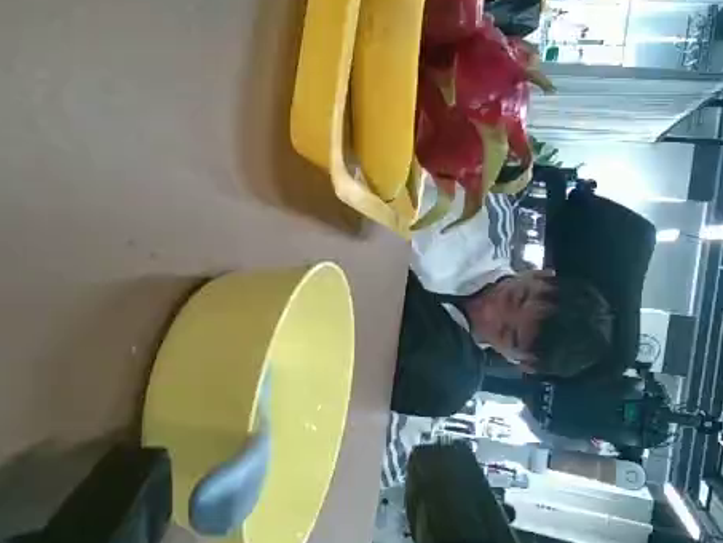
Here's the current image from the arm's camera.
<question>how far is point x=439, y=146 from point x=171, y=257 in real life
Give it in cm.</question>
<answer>24.7</answer>
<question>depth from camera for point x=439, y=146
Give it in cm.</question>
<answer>41.6</answer>
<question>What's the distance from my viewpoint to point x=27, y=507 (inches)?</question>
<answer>6.4</answer>
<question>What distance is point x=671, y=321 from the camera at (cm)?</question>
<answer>613.5</answer>
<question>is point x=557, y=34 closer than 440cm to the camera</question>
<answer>No.</answer>
